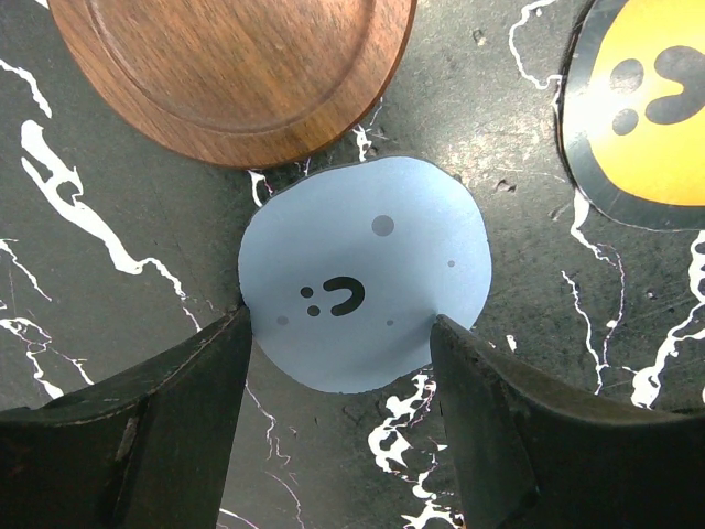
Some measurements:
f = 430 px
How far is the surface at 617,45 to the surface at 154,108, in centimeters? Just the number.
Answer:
12.5
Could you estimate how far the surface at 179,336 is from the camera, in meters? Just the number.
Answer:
0.152
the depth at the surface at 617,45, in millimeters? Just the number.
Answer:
116
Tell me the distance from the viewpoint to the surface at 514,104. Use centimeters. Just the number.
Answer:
12.2
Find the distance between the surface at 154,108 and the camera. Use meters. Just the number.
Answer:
0.112
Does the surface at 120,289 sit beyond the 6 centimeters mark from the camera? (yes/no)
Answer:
yes
